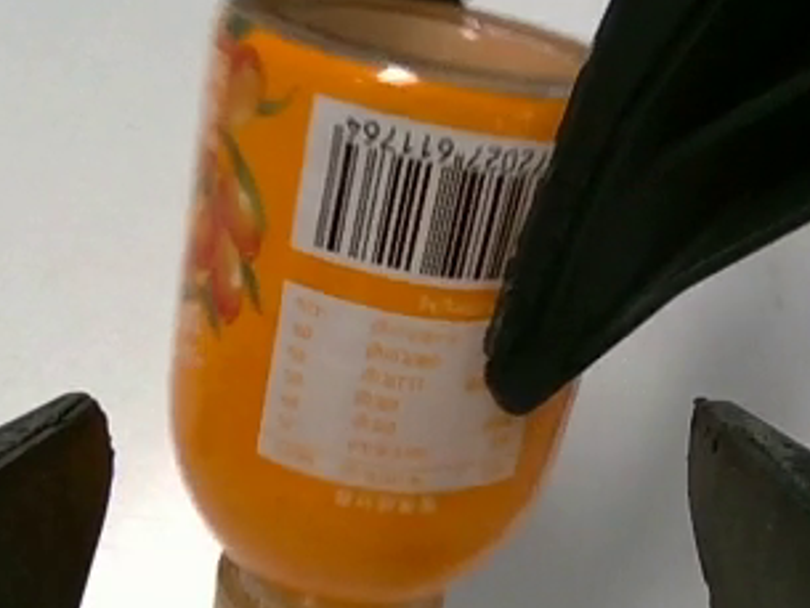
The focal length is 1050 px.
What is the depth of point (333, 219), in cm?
13.2
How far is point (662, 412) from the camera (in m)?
0.392
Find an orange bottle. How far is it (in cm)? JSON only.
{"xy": [378, 123], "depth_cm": 12.6}
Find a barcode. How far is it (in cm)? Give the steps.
Position in the image: (418, 203)
Edge pixels: (310, 182), (525, 219)
Size in pixels = √((525 − 310)² + (219 − 182)²) = 218 px
Actual size ≈ 2.7 cm
Distance = focal length × actual size ÷ size in pixels = 1050 × 2.7 ÷ 218 = 13.0 cm
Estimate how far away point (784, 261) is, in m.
0.430
